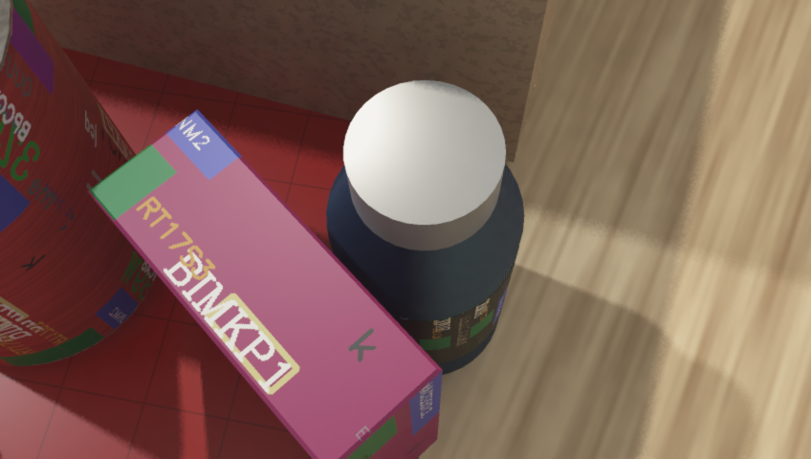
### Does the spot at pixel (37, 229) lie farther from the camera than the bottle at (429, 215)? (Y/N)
Y.

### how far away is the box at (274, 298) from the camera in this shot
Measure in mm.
The z-distance from the camera to the box at (274, 298) is 157 millimetres.

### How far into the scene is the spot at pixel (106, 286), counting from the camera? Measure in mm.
The spot at pixel (106, 286) has a depth from the camera of 221 millimetres.

